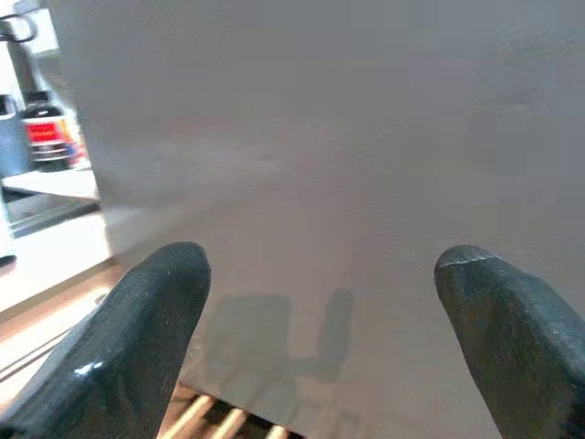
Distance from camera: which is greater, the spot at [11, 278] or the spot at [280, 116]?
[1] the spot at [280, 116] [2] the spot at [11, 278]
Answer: 2
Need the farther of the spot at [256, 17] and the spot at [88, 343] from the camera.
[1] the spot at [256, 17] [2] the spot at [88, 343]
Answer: 1
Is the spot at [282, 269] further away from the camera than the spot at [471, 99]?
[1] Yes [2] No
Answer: 1
